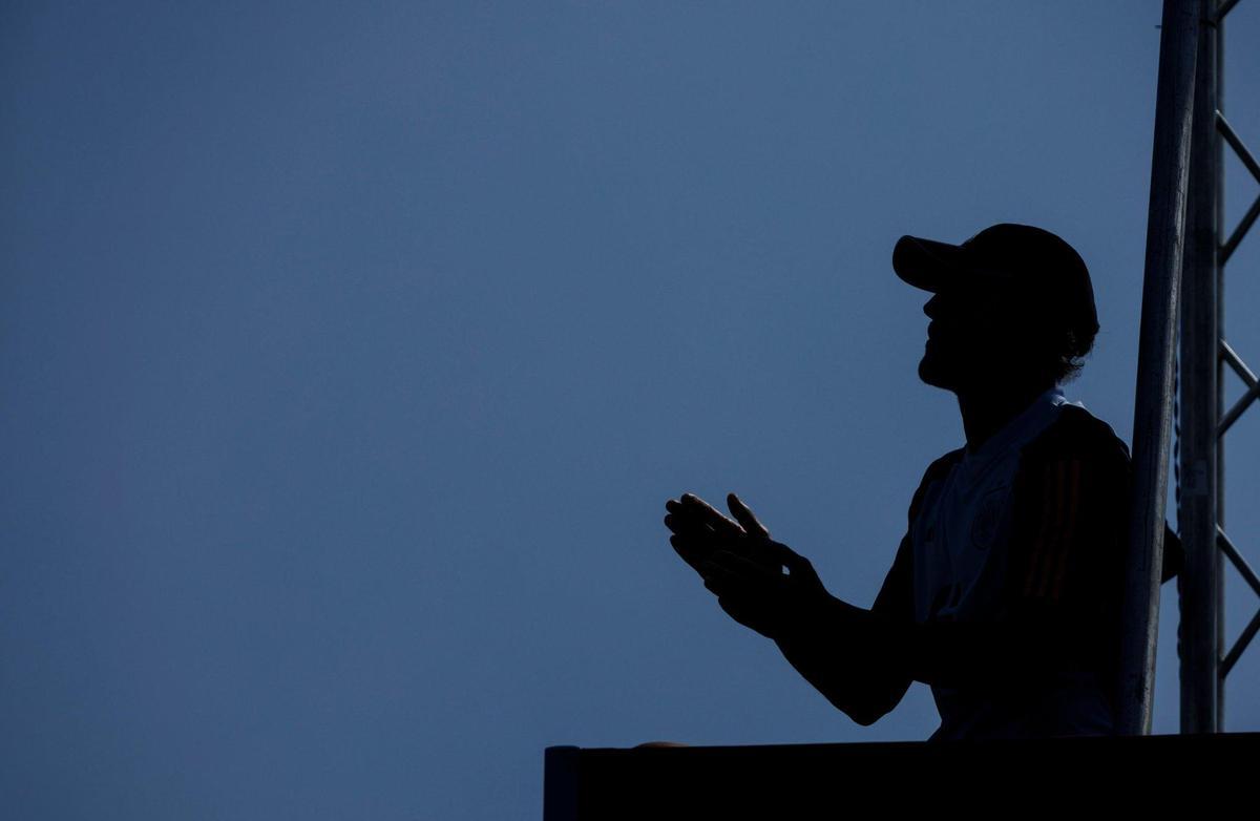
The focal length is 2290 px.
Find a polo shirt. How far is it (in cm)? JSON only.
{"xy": [1019, 575], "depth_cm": 274.6}
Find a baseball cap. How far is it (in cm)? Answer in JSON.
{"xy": [1010, 273], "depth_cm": 311.8}
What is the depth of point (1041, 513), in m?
2.78
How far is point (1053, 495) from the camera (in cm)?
278.7
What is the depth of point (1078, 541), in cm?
275.5
